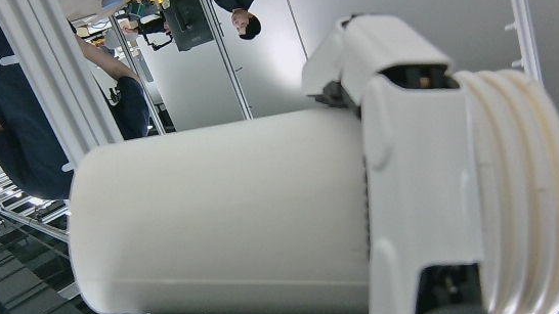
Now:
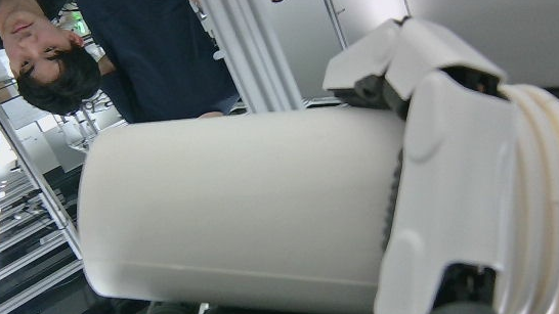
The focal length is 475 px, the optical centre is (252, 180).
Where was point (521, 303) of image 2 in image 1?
moved
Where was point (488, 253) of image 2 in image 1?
moved
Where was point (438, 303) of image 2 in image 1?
on the gripper
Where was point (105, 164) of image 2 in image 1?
moved
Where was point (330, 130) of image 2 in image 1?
moved
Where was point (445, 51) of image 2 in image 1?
moved
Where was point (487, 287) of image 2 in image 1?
on the gripper
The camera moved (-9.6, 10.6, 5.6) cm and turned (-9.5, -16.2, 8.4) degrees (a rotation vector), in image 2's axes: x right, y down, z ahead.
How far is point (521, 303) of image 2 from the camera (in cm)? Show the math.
Match in image 1: it moved, so can't triangulate
Depth ≈ 9.6 cm
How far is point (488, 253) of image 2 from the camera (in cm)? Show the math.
Match in image 1: it moved, so can't triangulate
Depth ≈ 8.0 cm
